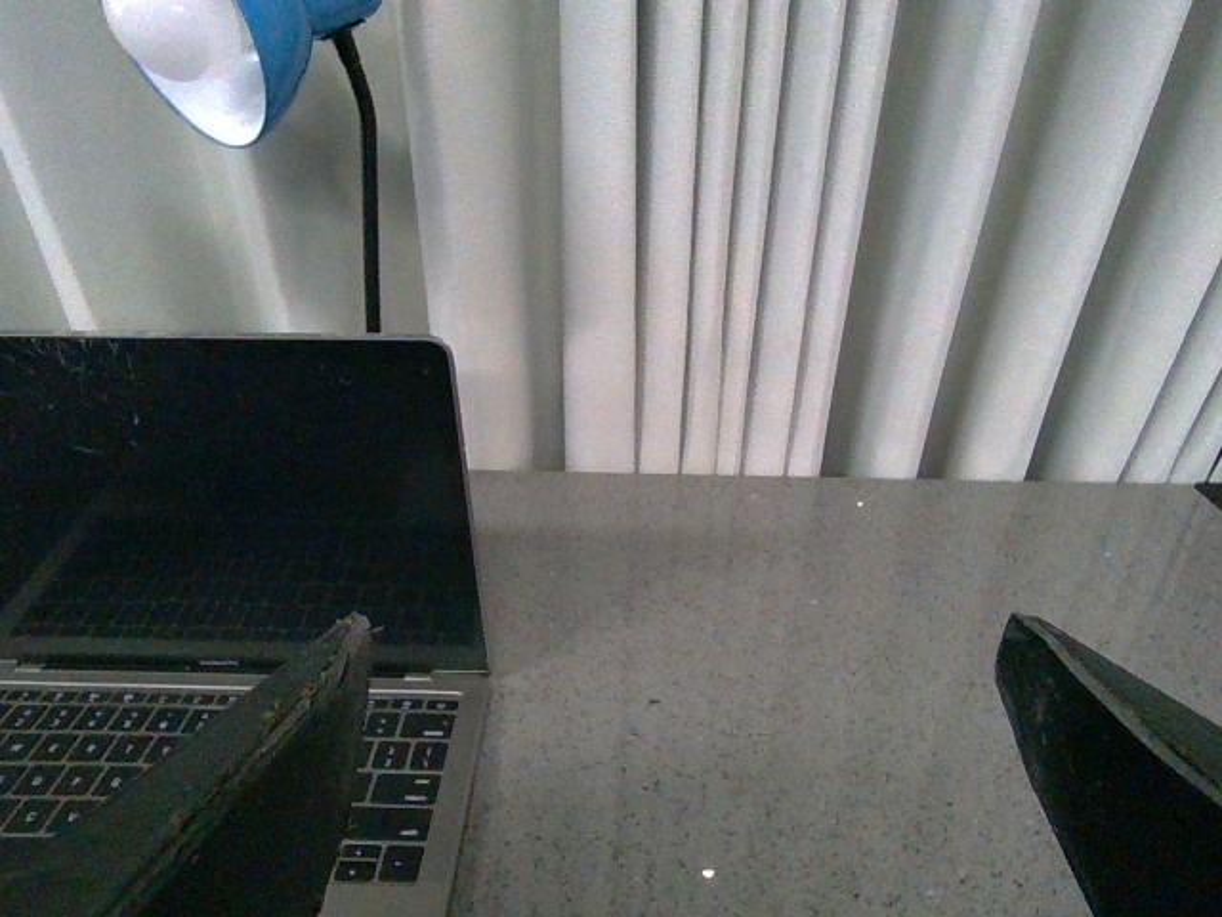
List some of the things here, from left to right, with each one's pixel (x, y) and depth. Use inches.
- blue desk lamp: [231, 67], 13.9 in
- silver laptop: [359, 388], 12.5 in
- white curtain: [974, 239], 20.3 in

